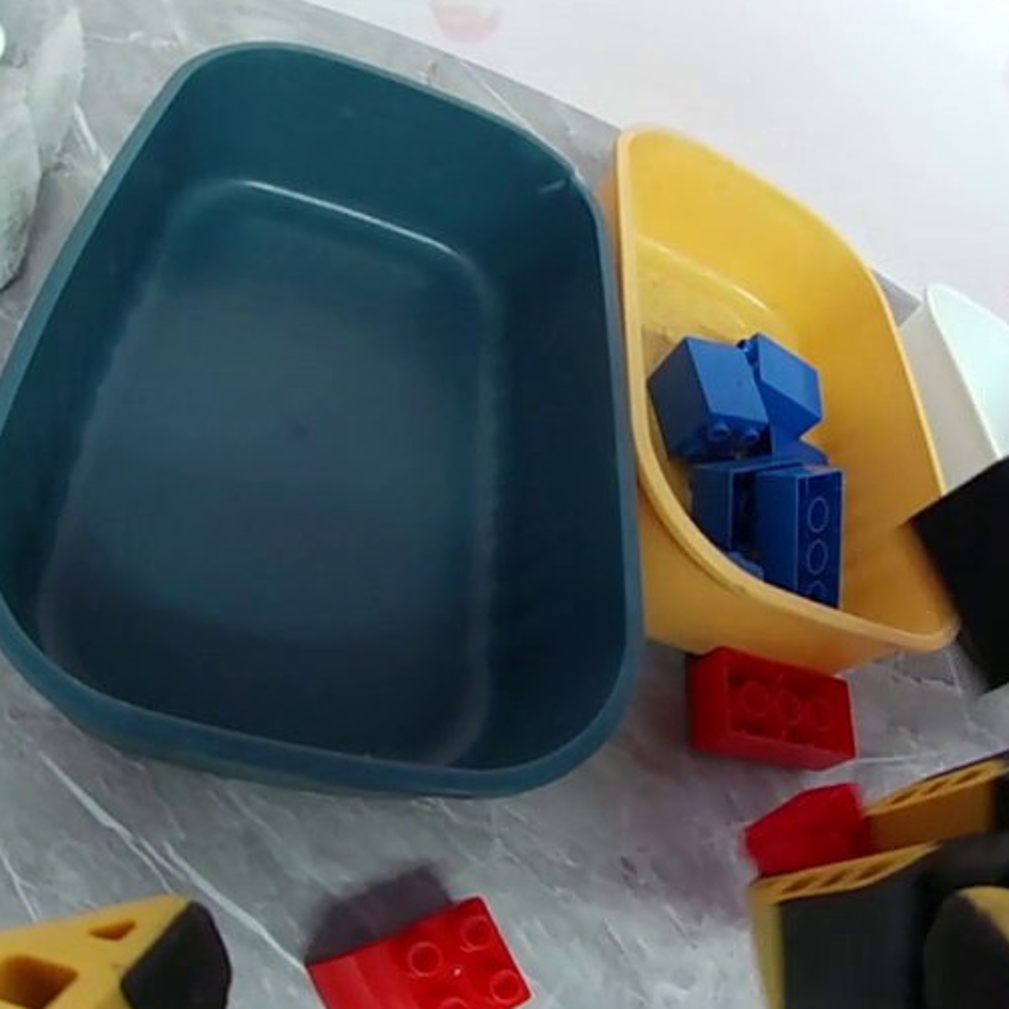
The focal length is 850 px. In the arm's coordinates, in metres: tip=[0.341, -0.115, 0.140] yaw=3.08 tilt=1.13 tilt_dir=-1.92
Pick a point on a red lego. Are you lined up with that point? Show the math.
Red lego: pixel (435, 981)
Going straight down, the gripper lands at: (328, 969)
Error right in the picture ≈ 0.025 m
Error up in the picture ≈ 0.000 m
Picture right, in the arm's axes = (cos(yaw), sin(yaw)) = (cos(3.08), sin(3.08)) = (-0.998, 0.062)
Picture up, in the arm's axes = (-sin(yaw), cos(yaw)) = (-0.062, -0.998)
Move = error right × picture right + error up × picture up = 0.025 × (-0.998, 0.062) + 0.000 × (-0.062, -0.998) = (-0.025, 0.002) m
Target = tip + move = (0.341, -0.115) + (-0.025, 0.002) = (0.316, -0.113) m
Distance to move = √((-0.025)² + 0.002²) = 0.025 m
Lined up (within 0.02 m)? 0.025 ≥ 0.02, so no
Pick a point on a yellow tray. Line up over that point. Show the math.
Yellow tray: pixel (724, 260)
Going straight down, the gripper lands at: (328, 969)
Error right in the picture ≈ 0.150 m
Error up in the picture ≈ 0.333 m
Picture right, in the arm's axes = (cos(yaw), sin(yaw)) = (cos(3.08), sin(3.08)) = (-0.998, 0.062)
Picture up, in the arm's axes = (-sin(yaw), cos(yaw)) = (-0.062, -0.998)
Move = error right × picture right + error up × picture up = 0.150 × (-0.998, 0.062) + 0.333 × (-0.062, -0.998) = (-0.170, -0.323) m
Target = tip + move = (0.341, -0.115) + (-0.170, -0.323) = (0.171, -0.438) m
Distance to move = √((-0.170)² + (-0.323)²) = 0.365 m
Lined up before the move (within 0.02 m)? 0.365 ≥ 0.02, so no
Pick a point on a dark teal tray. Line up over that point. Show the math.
Dark teal tray: pixel (300, 527)
Going straight down, the gripper lands at: (328, 969)
Error right in the picture ≈ -0.021 m
Error up in the picture ≈ 0.125 m
Picture right, in the arm's axes = (cos(yaw), sin(yaw)) = (cos(3.08), sin(3.08)) = (-0.998, 0.062)
Picture up, in the arm's axes = (-sin(yaw), cos(yaw)) = (-0.062, -0.998)
Move = error right × picture right + error up × picture up = -0.021 × (-0.998, 0.062) + 0.125 × (-0.062, -0.998) = (0.013, -0.126) m
Target = tip + move = (0.341, -0.115) + (0.013, -0.126) = (0.354, -0.241) m
Distance to move = √(0.013² + (-0.126)²) = 0.127 m
Lined up before the move (within 0.02 m)? 0.127 ≥ 0.02, so no
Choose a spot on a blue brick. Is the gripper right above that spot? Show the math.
Blue brick: pixel (796, 497)
Going straight down, the gripper lands at: (328, 969)
Error right in the picture ≈ 0.137 m
Error up in the picture ≈ 0.164 m
Picture right, in the arm's axes = (cos(yaw), sin(yaw)) = (cos(3.08), sin(3.08)) = (-0.998, 0.062)
Picture up, in the arm's axes = (-sin(yaw), cos(yaw)) = (-0.062, -0.998)
Move = error right × picture right + error up × picture up = 0.137 × (-0.998, 0.062) + 0.164 × (-0.062, -0.998) = (-0.147, -0.155) m
Target = tip + move = (0.341, -0.115) + (-0.147, -0.155) = (0.194, -0.270) m
Distance to move = √((-0.147)² + (-0.155)²) = 0.214 m
Lined up (within 0.02 m)? 0.214 ≥ 0.02, so no
